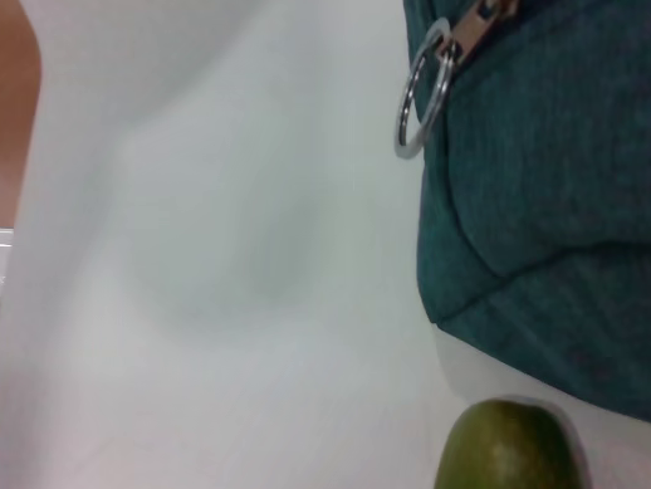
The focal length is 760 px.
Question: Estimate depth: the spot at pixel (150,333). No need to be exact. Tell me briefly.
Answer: The camera is 0.26 metres from the spot at pixel (150,333).

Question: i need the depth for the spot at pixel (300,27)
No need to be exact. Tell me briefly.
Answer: Looks like 0.29 metres.

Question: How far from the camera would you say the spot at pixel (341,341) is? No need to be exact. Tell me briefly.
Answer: The camera is 0.26 metres from the spot at pixel (341,341).

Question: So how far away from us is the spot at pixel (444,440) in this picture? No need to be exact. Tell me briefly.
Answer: I'd estimate 0.25 metres.

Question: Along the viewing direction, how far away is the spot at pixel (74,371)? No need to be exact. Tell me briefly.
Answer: It's about 0.26 metres away.

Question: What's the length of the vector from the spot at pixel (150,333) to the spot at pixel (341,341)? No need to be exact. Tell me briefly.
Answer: It's about 0.07 metres.

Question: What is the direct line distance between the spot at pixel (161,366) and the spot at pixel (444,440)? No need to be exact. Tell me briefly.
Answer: It comes to 0.10 metres.

